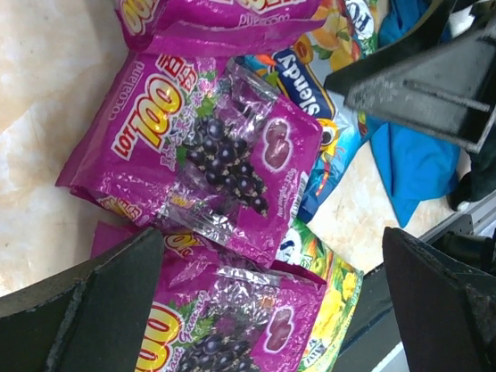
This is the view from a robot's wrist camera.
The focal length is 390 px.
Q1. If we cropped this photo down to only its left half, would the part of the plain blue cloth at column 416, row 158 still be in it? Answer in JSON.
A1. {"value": "no"}

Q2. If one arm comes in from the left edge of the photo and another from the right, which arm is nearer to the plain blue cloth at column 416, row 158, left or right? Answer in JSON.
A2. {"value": "right"}

